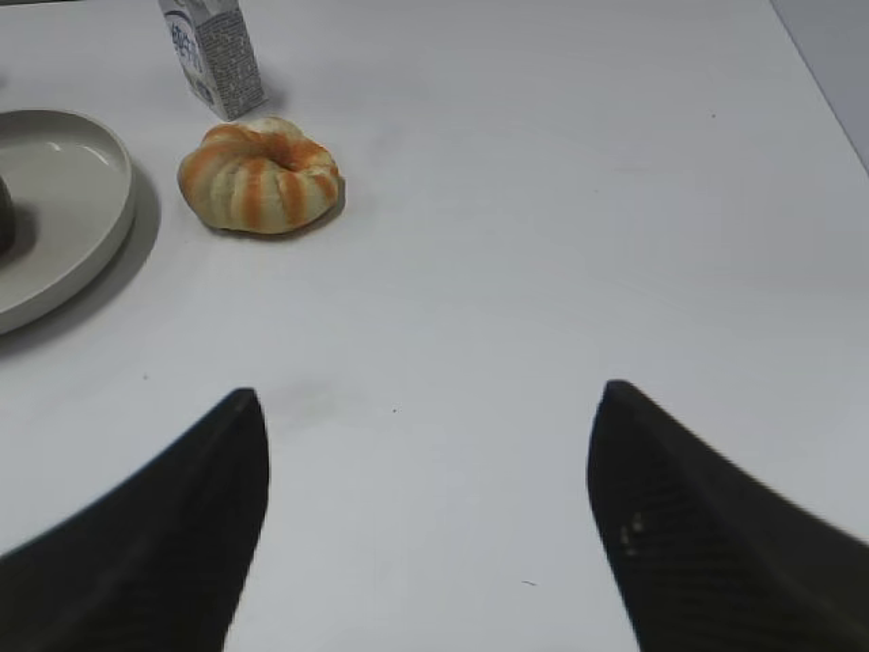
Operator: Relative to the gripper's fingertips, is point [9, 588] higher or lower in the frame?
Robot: lower
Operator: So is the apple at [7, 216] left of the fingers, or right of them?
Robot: left
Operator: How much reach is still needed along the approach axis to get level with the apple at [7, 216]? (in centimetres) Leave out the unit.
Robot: 32.9
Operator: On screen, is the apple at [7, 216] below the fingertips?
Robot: no
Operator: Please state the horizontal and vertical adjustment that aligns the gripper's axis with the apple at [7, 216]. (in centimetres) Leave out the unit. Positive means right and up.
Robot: (-27.0, -5.8)
